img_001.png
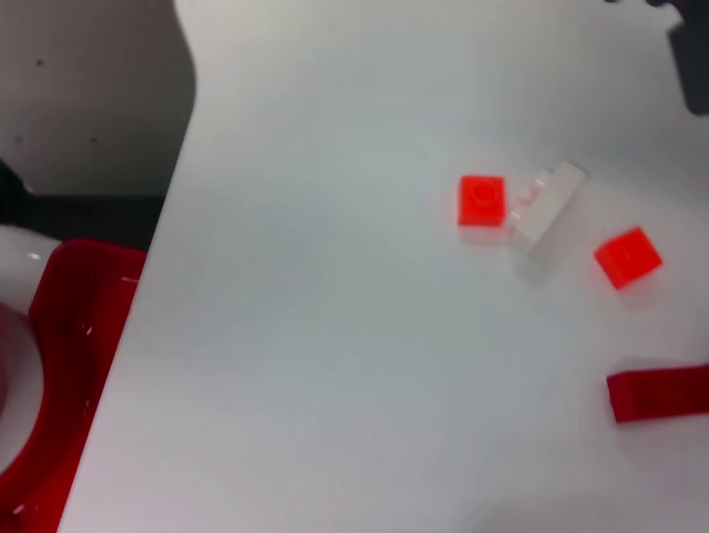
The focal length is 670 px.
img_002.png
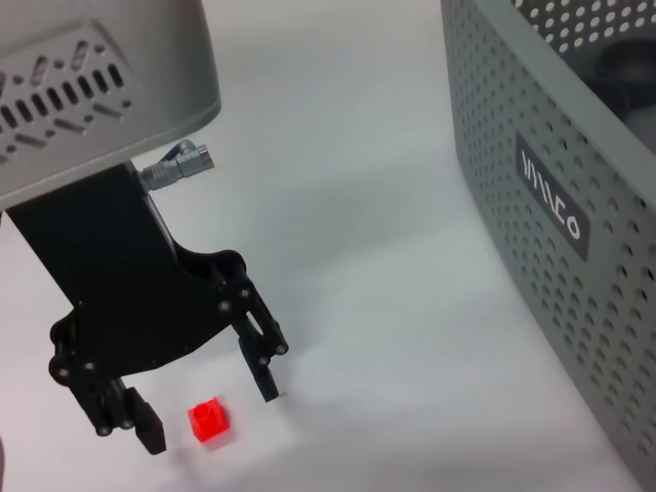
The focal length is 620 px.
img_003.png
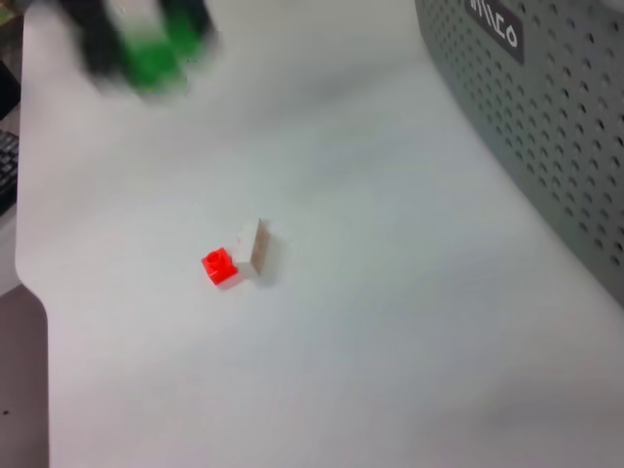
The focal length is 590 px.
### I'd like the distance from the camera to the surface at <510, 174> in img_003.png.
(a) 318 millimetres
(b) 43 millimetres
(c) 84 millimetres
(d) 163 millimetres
(a) 318 millimetres

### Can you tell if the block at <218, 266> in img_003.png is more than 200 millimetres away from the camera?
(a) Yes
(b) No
(a) Yes

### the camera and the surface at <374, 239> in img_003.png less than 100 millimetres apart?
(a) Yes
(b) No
(b) No

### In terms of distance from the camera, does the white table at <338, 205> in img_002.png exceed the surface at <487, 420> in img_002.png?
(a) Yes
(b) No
(a) Yes

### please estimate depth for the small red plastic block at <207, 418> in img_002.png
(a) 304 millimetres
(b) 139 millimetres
(a) 304 millimetres

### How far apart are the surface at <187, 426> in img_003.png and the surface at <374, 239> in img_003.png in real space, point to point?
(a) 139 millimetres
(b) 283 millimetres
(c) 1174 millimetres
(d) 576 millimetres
(a) 139 millimetres

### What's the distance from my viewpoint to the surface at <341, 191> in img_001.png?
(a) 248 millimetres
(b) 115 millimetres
(a) 248 millimetres

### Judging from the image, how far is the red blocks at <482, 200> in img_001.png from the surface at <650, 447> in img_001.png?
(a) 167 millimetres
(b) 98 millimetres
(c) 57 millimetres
(b) 98 millimetres

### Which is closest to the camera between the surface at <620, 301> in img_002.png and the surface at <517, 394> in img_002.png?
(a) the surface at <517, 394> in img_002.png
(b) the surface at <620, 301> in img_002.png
(b) the surface at <620, 301> in img_002.png

